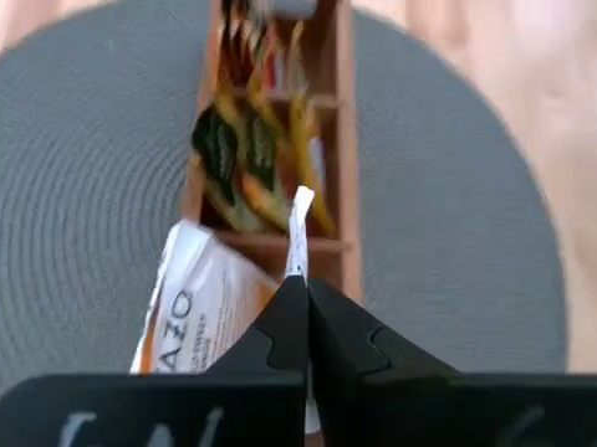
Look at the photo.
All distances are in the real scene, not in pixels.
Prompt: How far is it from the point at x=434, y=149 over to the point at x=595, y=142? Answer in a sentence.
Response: The point at x=595, y=142 lies at a distance from the point at x=434, y=149 of about 13.1 cm.

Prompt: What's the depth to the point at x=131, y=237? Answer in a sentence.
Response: Relative to the camera, the point at x=131, y=237 sits at a depth of 21.0 cm.

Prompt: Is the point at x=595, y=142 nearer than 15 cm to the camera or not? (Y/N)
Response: N

